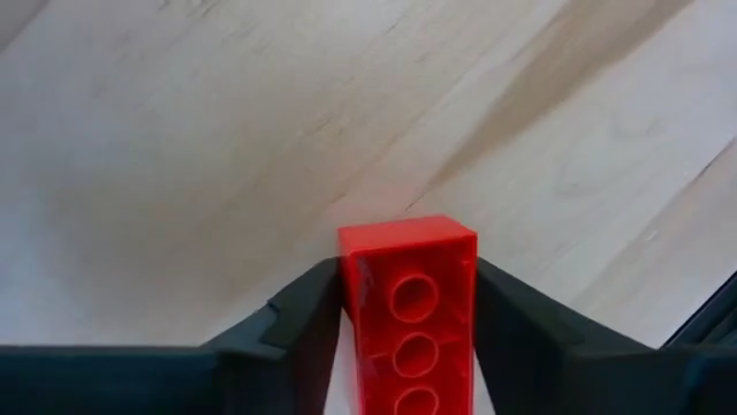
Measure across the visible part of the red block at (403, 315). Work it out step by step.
Real size ≈ 3.0 cm
Endpoints: (350, 315), (472, 315)
Size in the image = 472 − 350 = 122 px
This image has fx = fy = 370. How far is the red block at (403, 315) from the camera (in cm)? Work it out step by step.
Distance from the camera = focal length × real size / size in the image = 370 × 3.0 / 122 = 9.1 cm
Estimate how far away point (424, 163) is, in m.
0.106
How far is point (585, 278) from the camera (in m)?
0.128
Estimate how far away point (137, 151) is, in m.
0.091
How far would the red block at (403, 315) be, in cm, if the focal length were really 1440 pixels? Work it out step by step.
Distance from the camera = focal length × real size / size in the image = 1440 × 3.0 / 122 = 35.4 cm
